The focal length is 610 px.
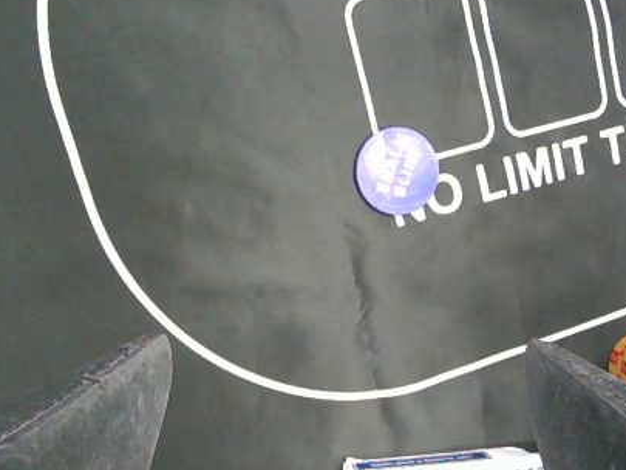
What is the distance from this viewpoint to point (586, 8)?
14.01 inches

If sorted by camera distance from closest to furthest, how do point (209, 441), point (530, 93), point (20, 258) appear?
point (20, 258) < point (209, 441) < point (530, 93)

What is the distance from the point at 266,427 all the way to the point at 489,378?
0.136 m

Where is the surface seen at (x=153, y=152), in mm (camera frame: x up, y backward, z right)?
(41, -312, -79)

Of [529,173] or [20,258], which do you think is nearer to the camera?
[20,258]

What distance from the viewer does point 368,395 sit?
0.341 meters

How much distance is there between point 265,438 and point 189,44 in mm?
211

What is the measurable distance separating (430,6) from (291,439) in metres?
0.252

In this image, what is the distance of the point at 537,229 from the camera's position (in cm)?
35.7

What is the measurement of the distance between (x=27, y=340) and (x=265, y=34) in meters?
0.195

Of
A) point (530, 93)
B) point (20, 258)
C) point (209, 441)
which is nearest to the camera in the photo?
point (20, 258)

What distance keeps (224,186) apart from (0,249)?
0.366ft

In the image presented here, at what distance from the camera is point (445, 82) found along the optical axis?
1.118ft

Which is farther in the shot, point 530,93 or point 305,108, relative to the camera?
point 530,93

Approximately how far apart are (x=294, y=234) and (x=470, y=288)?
0.109 metres

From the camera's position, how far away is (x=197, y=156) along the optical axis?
31.7 centimetres

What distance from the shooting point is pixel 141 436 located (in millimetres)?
131

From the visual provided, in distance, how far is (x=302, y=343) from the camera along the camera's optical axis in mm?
332

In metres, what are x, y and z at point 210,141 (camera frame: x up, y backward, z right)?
(0.047, -0.318, -0.052)

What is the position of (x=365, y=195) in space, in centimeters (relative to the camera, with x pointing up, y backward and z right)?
(2.1, -33.2, 2.9)

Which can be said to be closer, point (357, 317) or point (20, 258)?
point (20, 258)

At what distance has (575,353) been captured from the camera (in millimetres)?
367

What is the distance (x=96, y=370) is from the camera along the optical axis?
12.0cm
